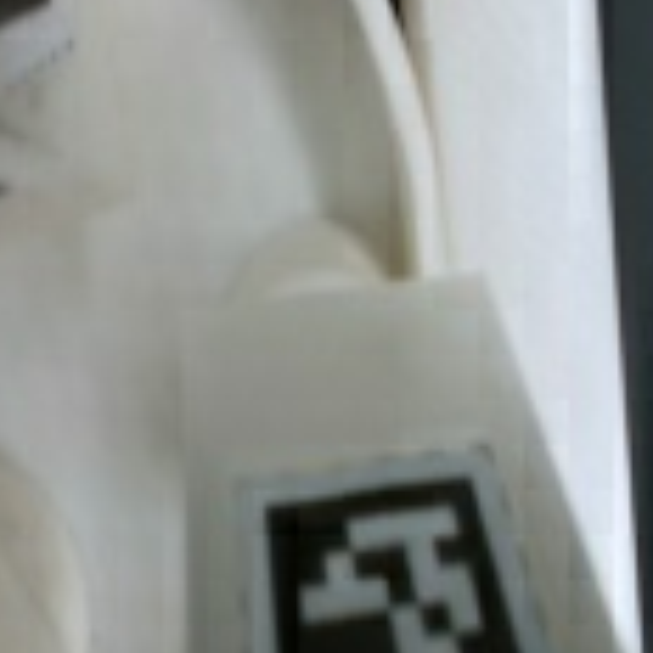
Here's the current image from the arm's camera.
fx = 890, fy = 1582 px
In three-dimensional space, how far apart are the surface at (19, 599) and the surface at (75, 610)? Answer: approx. 1.9cm
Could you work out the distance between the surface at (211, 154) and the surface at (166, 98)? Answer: approx. 0.8cm
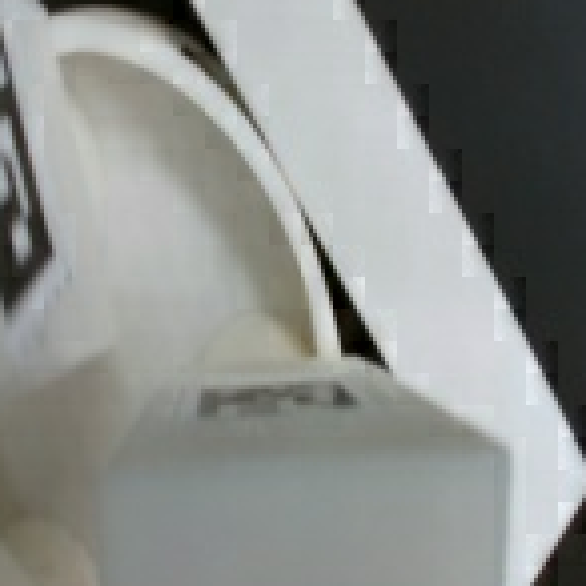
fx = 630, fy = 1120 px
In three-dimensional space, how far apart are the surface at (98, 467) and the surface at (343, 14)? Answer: approx. 7.8cm
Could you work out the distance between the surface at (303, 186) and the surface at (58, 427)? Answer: approx. 6.5cm
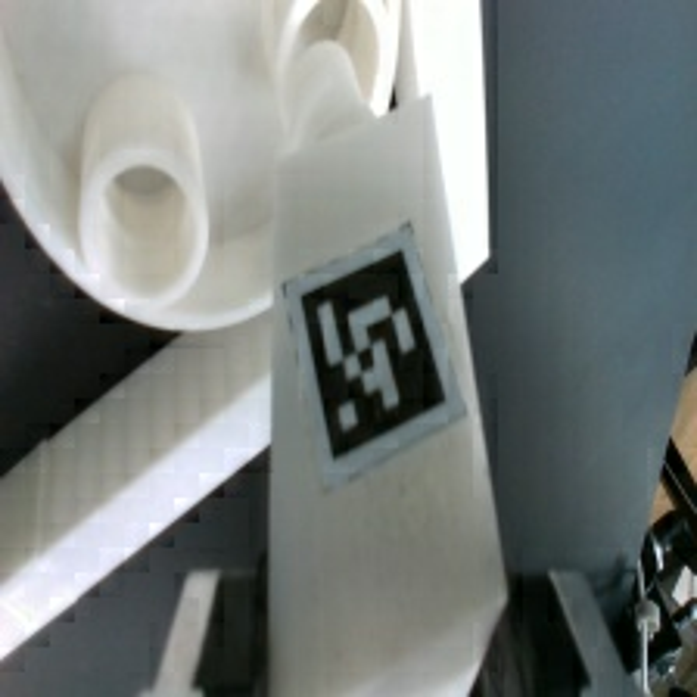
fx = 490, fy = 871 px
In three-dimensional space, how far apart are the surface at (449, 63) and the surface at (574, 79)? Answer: approx. 8.7cm
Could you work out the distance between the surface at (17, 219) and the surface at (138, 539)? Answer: approx. 7.4cm
